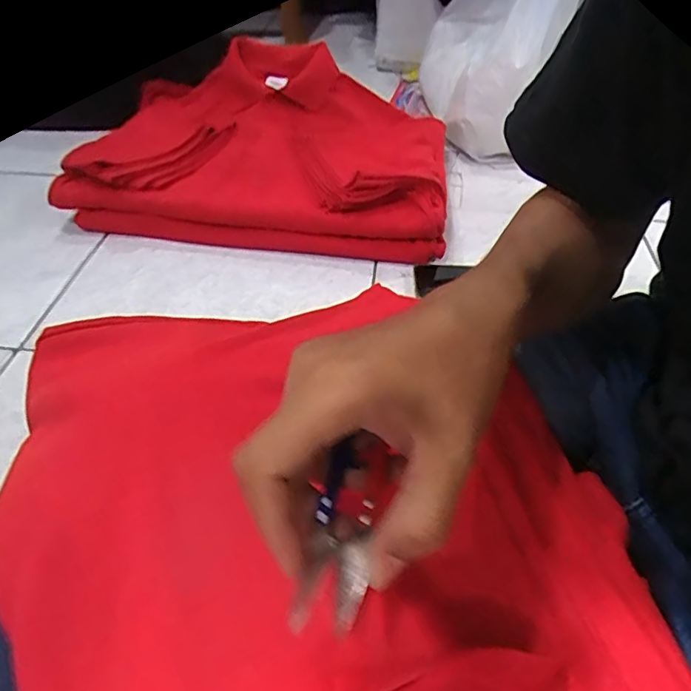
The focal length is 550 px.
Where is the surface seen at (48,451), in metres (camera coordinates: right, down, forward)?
(-0.187, 0.067, 0.344)

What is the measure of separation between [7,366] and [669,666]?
25.95 inches

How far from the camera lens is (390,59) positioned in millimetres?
1344

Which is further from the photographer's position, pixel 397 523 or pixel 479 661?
pixel 479 661

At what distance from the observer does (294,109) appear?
0.894 m

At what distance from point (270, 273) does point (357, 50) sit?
3.979 ft

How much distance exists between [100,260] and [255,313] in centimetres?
27.7

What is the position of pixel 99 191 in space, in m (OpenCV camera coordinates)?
(-0.317, -0.198, 0.702)

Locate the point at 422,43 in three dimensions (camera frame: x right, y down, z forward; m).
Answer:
(0.201, -0.785, 1.417)

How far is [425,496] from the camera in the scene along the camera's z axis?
0.201 metres

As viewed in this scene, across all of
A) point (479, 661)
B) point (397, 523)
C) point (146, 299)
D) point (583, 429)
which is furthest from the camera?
point (146, 299)

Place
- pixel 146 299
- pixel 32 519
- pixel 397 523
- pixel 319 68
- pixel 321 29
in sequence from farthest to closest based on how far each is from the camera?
pixel 321 29 → pixel 319 68 → pixel 146 299 → pixel 32 519 → pixel 397 523

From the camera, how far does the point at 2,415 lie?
57.7 centimetres

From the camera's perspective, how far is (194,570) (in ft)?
0.928

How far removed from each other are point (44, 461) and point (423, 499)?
10.18 inches

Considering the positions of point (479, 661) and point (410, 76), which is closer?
point (479, 661)

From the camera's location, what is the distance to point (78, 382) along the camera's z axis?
0.367 m

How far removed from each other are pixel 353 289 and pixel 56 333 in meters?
0.429

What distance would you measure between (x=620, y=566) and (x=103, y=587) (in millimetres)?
272

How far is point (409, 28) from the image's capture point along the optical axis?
1373 millimetres

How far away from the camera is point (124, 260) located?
790 mm

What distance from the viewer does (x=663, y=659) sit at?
0.248 metres

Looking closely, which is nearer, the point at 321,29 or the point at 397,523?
the point at 397,523
